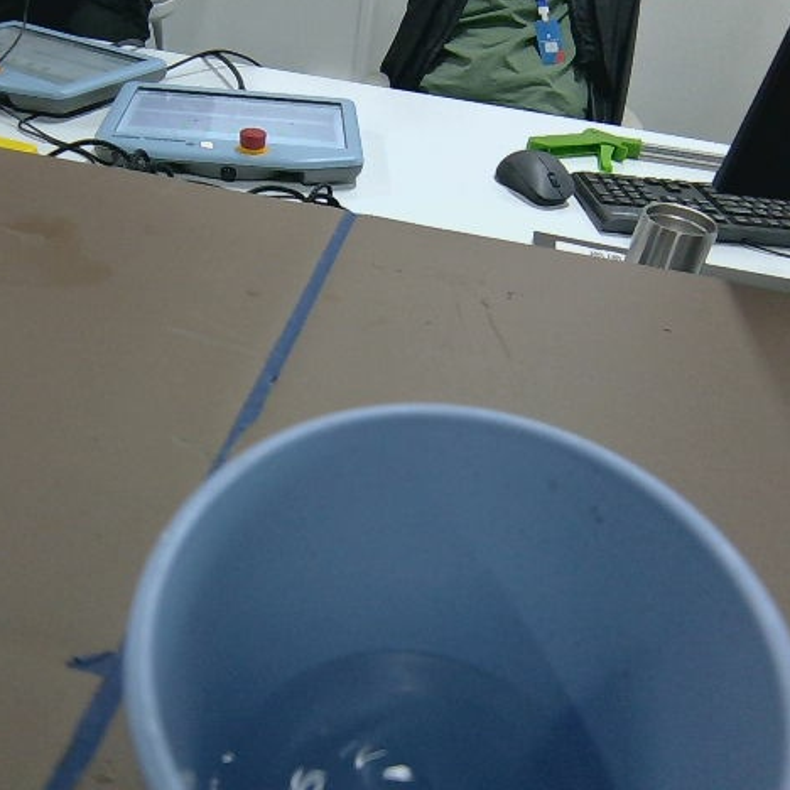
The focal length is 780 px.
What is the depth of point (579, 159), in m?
1.012
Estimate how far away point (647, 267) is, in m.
0.564
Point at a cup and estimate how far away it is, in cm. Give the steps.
Location: (674, 237)
Opposite edges: (635, 229), (711, 244)
Apparent span = √((711 − 635)² + (244 − 229)²) = 77 px
True span ≈ 5.5 cm
Depth = focal length × true span ÷ apparent span = 780 × 5.5 ÷ 77 = 55.7 cm
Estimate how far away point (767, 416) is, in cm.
43.1
